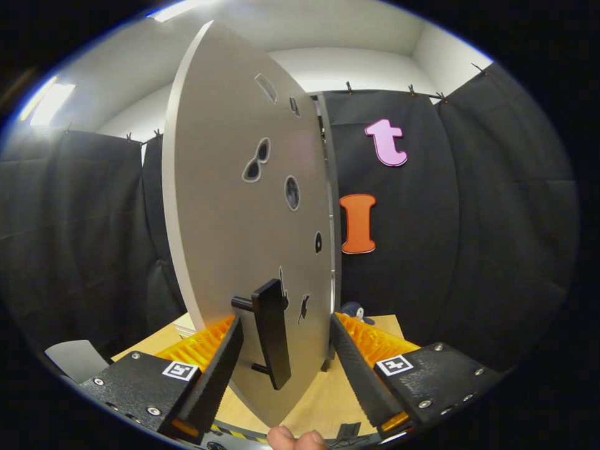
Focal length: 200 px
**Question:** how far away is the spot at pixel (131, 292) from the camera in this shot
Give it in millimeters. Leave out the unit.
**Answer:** 843

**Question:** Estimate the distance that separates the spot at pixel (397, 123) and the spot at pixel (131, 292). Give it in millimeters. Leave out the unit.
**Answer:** 1858

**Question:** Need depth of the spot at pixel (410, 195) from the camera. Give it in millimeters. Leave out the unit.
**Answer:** 902

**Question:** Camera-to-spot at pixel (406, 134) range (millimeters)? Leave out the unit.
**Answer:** 867

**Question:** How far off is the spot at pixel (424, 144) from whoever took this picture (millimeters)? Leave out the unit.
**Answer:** 854

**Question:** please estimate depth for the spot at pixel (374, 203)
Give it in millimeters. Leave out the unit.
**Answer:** 941

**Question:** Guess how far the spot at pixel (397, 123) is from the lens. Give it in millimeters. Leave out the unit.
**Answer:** 869

